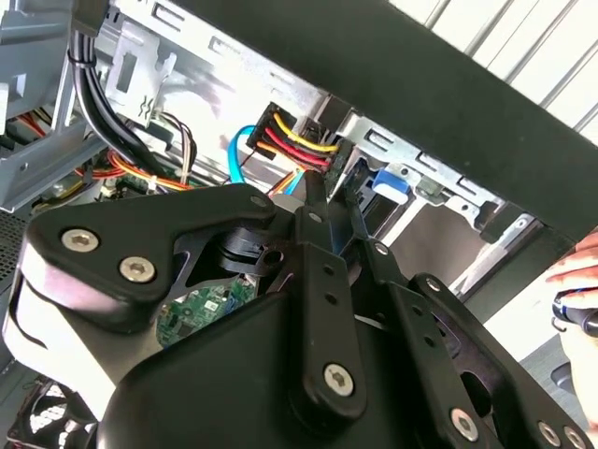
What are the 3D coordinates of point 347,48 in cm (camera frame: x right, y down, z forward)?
(1.7, -6.1, 12.9)

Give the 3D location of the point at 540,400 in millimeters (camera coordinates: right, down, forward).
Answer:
(58, 43, 87)

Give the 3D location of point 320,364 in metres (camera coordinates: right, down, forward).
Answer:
(0.004, 0.025, 0.066)

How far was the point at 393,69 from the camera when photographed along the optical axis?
0.132m

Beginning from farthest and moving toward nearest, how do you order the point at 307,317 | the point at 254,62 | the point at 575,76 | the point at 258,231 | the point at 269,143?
the point at 575,76 > the point at 269,143 > the point at 254,62 > the point at 258,231 > the point at 307,317

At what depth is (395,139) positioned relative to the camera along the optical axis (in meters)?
0.149

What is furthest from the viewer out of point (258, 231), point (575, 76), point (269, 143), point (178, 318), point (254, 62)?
point (178, 318)

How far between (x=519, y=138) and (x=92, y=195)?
1.191 ft

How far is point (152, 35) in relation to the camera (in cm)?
23.3

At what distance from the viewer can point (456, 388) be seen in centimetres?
7.5

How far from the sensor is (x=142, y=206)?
8.8 centimetres

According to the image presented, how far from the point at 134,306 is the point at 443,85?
0.409ft

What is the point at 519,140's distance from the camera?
0.143 m

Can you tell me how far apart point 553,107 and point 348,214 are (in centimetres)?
26.2

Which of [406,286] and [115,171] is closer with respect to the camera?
[406,286]

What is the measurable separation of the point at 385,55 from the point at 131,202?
98mm

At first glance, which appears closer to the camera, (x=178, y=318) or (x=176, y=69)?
(x=176, y=69)

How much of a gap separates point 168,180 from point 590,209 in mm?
228

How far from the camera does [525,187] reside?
0.152 metres

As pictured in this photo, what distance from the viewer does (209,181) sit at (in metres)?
0.347

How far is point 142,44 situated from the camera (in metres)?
0.236

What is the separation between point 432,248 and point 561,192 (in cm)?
11.5
